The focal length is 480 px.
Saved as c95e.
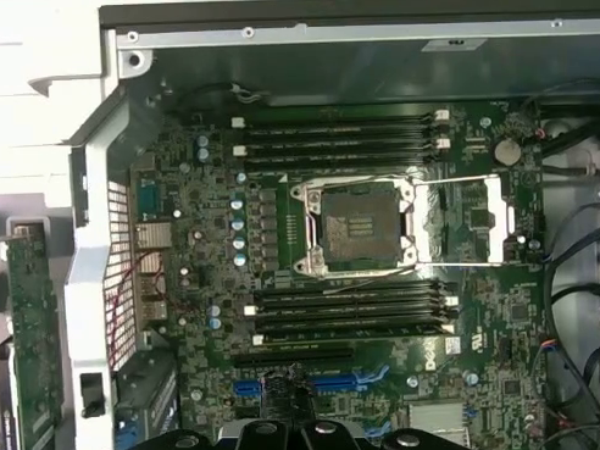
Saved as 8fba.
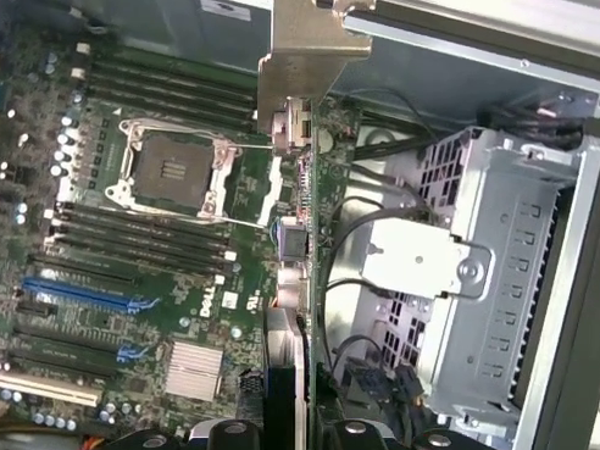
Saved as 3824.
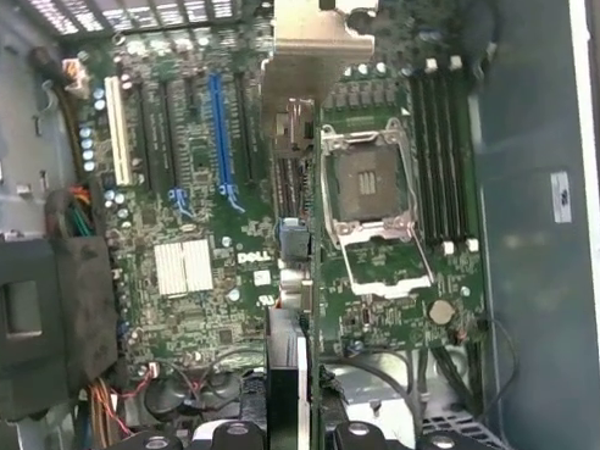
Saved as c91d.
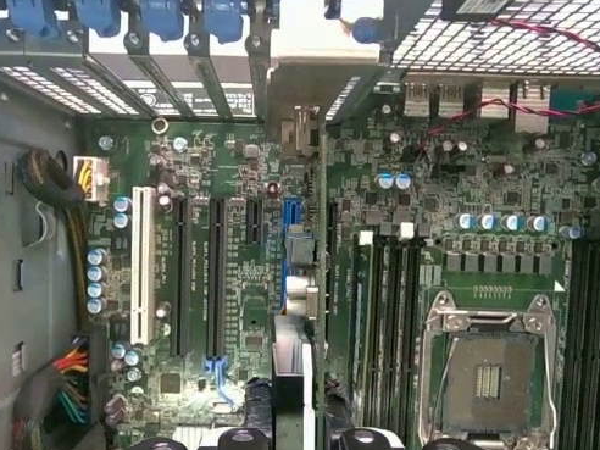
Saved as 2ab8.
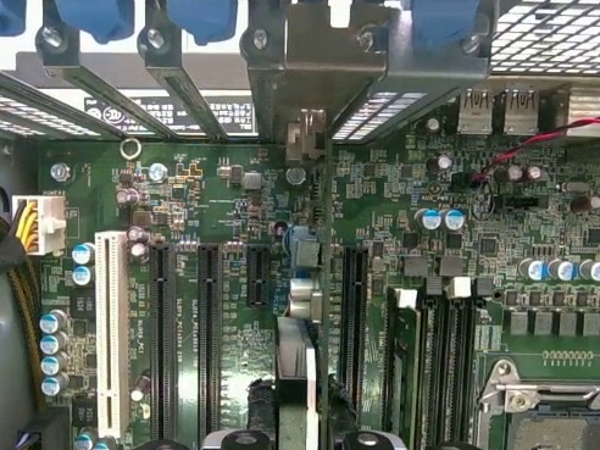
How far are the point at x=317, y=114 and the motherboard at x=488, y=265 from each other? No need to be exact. 12 cm
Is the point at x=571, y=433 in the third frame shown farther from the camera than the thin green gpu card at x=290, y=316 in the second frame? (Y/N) Y
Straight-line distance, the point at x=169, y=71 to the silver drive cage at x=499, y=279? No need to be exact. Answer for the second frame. 30 cm
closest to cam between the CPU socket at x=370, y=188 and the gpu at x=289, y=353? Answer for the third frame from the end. the gpu
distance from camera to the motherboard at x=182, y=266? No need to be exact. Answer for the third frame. 38 cm
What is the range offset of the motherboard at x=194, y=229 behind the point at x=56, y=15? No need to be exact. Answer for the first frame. 15 cm
